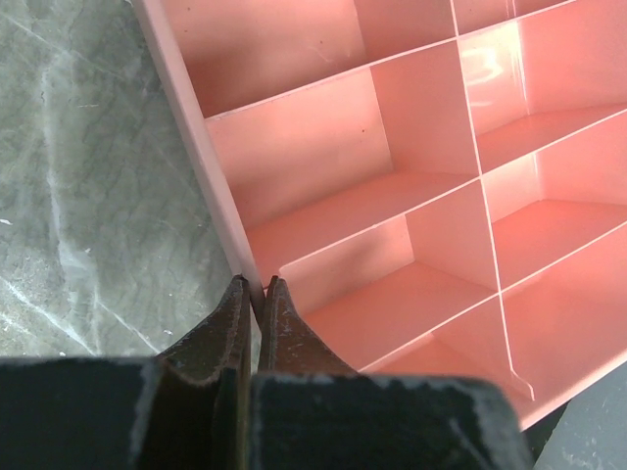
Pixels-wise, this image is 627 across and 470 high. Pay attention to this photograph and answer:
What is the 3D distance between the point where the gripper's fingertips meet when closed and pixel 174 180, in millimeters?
86

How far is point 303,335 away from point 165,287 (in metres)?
0.137

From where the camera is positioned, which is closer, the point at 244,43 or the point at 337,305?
the point at 244,43

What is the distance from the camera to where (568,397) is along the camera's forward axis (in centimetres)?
21.5

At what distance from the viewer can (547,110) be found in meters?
0.262

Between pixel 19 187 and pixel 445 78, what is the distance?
0.634 ft

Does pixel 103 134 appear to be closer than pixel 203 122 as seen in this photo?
No

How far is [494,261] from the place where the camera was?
20.8 centimetres

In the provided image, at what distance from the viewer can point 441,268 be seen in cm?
23.8

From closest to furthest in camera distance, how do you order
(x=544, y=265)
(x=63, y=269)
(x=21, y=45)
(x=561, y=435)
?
1. (x=21, y=45)
2. (x=63, y=269)
3. (x=544, y=265)
4. (x=561, y=435)

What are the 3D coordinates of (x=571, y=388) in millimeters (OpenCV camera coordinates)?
(126, 75, 215)

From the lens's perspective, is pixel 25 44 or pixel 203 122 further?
pixel 25 44

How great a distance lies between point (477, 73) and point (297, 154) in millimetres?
121

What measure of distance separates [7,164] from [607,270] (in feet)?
1.057

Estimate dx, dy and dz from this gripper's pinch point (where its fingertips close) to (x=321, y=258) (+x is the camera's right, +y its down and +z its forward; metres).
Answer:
(0.021, -0.005, 0.081)

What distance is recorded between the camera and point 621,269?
257 mm

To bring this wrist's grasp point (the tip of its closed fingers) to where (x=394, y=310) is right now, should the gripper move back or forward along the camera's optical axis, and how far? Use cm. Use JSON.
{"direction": "forward", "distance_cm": 6.9}

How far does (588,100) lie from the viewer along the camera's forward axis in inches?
9.61

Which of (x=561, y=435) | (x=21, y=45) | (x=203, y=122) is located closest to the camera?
(x=203, y=122)

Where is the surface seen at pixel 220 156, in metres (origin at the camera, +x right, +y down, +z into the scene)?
(-0.044, -0.038, 0.199)

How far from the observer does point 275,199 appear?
0.702 ft

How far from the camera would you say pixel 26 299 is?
0.596ft

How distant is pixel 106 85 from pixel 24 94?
33mm

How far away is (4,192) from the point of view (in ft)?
0.561

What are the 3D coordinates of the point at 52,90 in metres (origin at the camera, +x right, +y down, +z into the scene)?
(-0.112, -0.062, 0.173)

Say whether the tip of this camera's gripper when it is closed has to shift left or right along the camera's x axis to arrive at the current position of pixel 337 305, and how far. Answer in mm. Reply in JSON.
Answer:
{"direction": "right", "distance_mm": 30}

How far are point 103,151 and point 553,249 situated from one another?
0.759 ft
